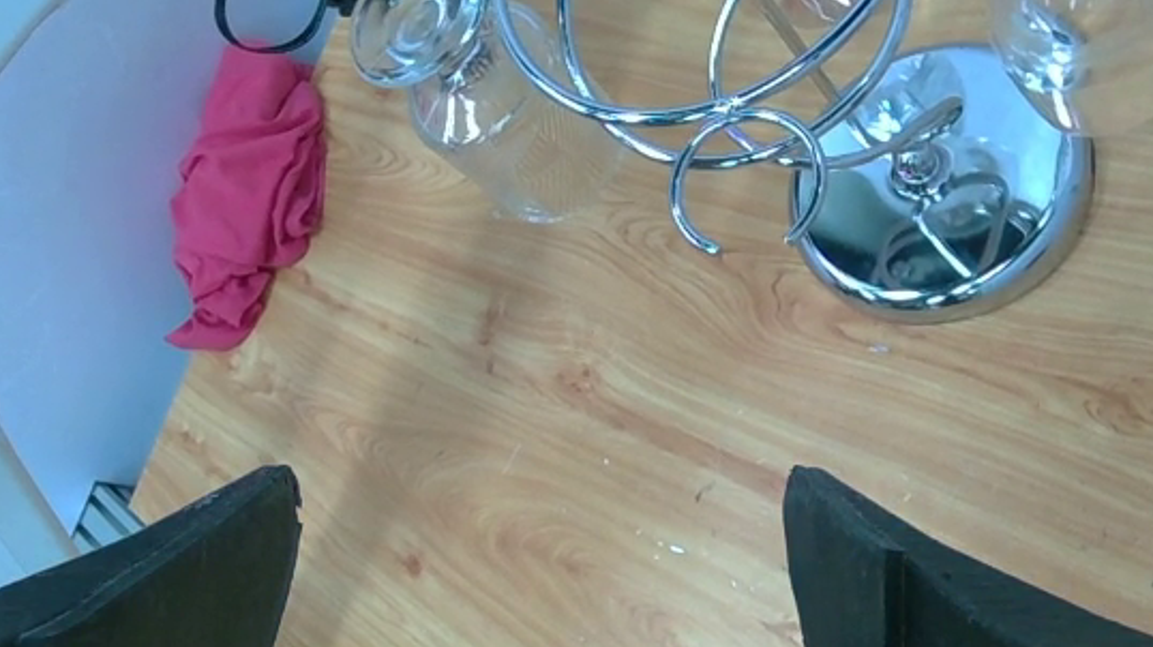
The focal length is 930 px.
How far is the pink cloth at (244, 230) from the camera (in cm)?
79.3
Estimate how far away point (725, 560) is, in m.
0.489
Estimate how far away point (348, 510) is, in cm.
66.0
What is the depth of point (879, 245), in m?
0.459
